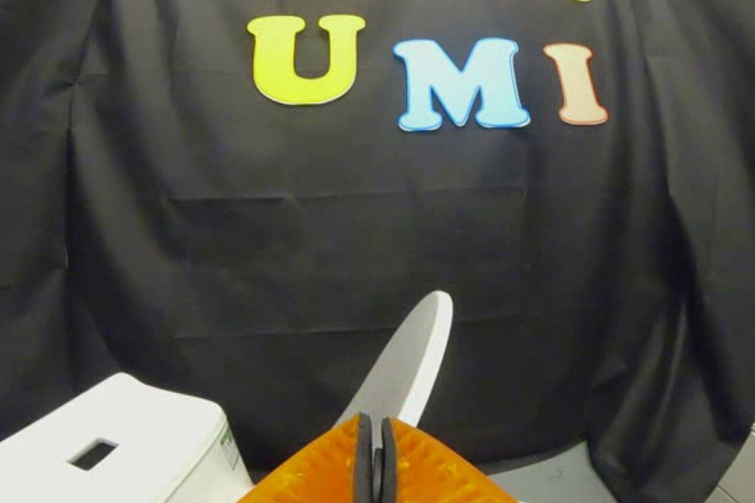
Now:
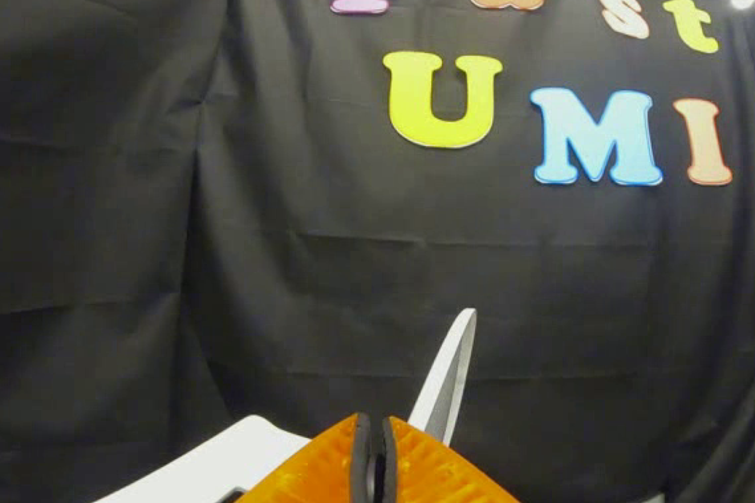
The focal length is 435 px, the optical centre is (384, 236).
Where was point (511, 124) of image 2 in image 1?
[374, 76]
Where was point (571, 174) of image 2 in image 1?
[435, 120]
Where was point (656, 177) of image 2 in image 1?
[523, 118]
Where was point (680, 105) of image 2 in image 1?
[550, 50]
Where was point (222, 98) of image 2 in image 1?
[92, 78]
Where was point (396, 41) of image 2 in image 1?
[260, 8]
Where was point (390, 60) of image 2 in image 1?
[254, 26]
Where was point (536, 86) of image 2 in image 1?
[400, 40]
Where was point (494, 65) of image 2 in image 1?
[357, 22]
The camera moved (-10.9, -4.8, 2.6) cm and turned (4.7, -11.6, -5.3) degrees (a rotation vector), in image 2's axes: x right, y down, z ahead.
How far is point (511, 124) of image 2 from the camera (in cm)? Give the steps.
Match in image 1: (374, 76)
Lens distortion: too large to triangulate
Depth ~ 114.2 cm
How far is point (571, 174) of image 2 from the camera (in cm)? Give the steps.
Match in image 1: (435, 120)
Lens distortion: too large to triangulate
Depth ~ 110.2 cm
